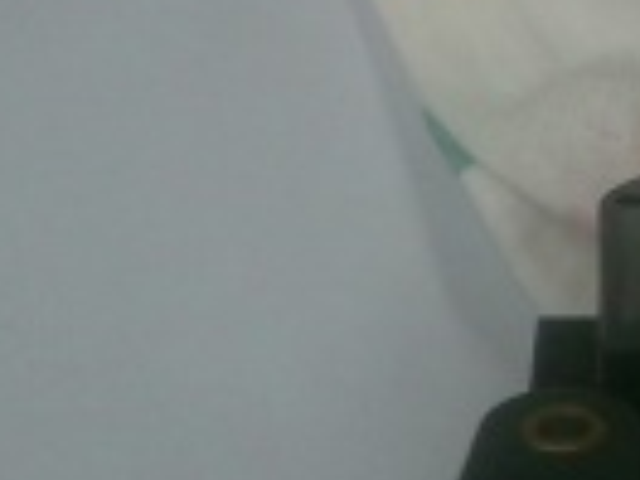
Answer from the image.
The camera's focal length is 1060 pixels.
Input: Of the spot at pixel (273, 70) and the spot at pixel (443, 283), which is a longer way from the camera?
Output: spot at pixel (273, 70)
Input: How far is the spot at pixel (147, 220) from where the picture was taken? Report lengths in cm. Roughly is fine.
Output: 15
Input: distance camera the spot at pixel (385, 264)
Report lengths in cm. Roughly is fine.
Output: 13
